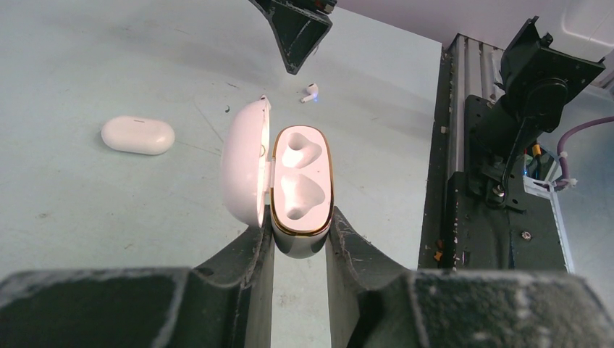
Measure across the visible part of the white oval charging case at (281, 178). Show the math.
Physical size ≈ 4.3 cm
Opposite edges: (224, 143), (331, 210)
Size in the image = √((331 − 224)² + (210 − 143)²) = 126 px
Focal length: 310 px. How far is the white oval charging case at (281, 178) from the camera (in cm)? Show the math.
Depth = focal length × physical size ÷ size in the image = 310 × 4.3 ÷ 126 = 10.6 cm
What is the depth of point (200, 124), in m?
0.352
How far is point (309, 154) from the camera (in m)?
0.128
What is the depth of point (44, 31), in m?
0.401
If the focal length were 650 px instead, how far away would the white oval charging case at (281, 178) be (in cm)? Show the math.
Depth = focal length × physical size ÷ size in the image = 650 × 4.3 ÷ 126 = 22.2 cm
